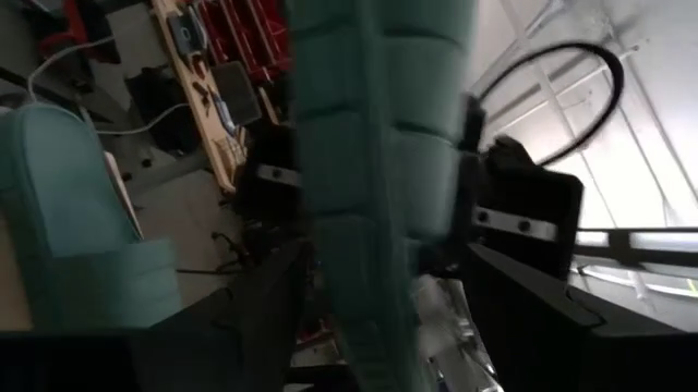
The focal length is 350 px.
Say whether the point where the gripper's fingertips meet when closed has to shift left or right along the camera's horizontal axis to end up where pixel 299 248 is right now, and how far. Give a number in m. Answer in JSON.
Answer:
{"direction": "left", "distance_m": 0.025}

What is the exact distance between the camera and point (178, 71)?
180.7 cm

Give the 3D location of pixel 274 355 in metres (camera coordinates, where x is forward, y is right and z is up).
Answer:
(0.078, -0.017, -0.035)

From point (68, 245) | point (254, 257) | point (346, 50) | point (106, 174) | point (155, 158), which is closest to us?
point (346, 50)

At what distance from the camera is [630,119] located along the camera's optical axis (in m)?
2.141

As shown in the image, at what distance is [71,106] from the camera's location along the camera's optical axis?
207.5 centimetres

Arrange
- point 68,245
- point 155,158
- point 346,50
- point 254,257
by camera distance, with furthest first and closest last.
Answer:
point 254,257 > point 155,158 > point 68,245 > point 346,50

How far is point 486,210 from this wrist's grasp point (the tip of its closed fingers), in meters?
0.090

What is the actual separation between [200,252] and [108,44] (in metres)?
1.685

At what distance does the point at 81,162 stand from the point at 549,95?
288.1 cm

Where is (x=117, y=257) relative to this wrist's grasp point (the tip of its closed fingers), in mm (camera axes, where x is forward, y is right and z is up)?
(148, -182, -24)

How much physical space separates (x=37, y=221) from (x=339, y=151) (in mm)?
274

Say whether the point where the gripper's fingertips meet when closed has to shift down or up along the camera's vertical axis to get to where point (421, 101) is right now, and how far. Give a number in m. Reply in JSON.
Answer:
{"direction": "up", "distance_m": 0.041}

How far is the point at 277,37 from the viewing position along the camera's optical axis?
14.482ft

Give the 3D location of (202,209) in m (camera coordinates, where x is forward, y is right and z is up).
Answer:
(3.437, -1.452, -0.101)

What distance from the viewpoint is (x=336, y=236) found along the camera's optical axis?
8.0 cm

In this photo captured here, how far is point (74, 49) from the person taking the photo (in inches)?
78.17

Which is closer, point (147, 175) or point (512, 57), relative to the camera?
point (147, 175)

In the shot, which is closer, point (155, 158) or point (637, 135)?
point (637, 135)

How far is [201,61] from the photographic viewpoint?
214.7 centimetres

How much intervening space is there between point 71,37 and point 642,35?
3.174 meters

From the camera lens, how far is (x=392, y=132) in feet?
0.246

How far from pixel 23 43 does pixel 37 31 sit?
0.587 ft

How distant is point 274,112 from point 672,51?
151.60 inches

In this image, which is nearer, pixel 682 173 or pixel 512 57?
pixel 682 173

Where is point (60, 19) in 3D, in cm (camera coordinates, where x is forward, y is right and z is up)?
(204.5, -169.9, 105.5)

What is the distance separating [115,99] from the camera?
241.2 cm
